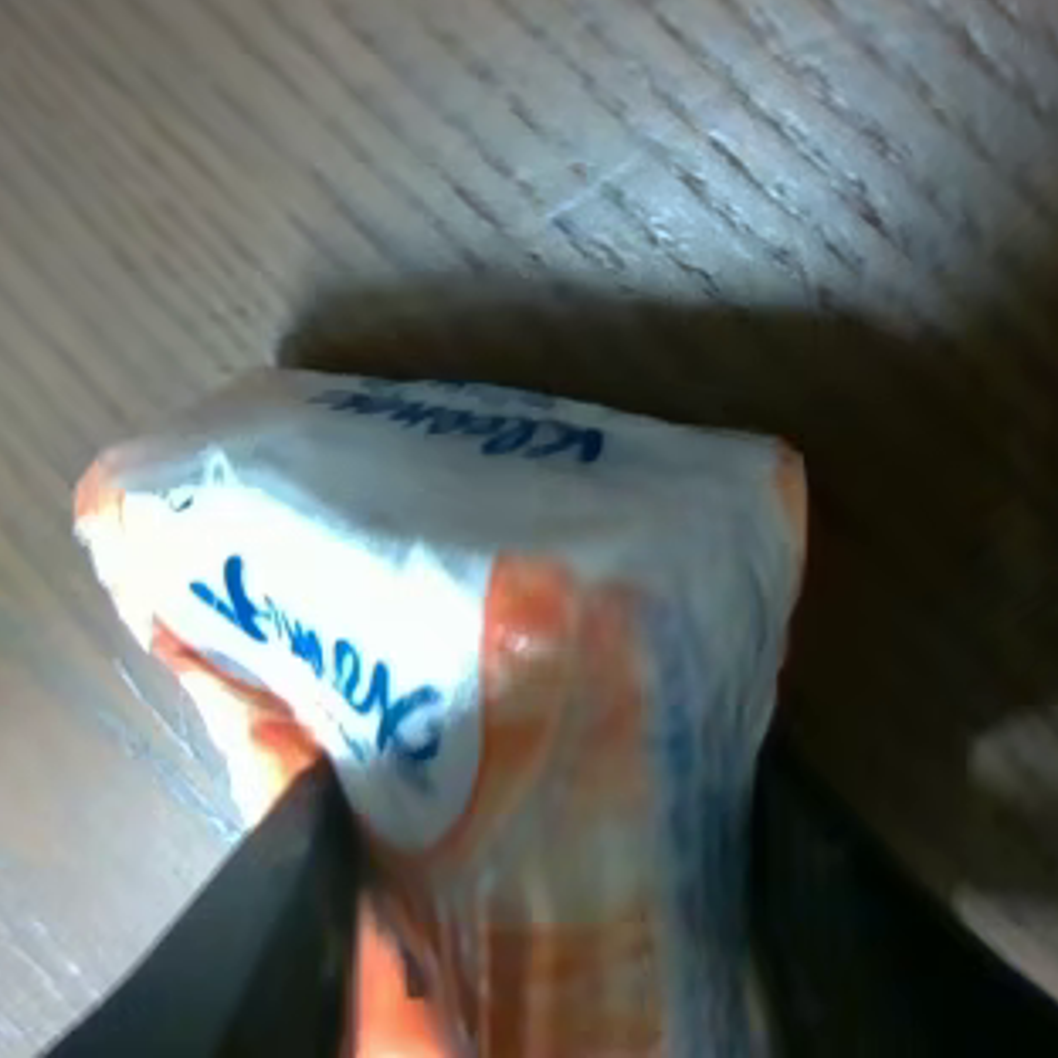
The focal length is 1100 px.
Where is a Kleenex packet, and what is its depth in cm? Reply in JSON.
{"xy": [432, 618], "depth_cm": 7.0}
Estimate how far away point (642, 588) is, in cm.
6.7
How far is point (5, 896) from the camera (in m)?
0.189
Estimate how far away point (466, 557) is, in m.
0.069
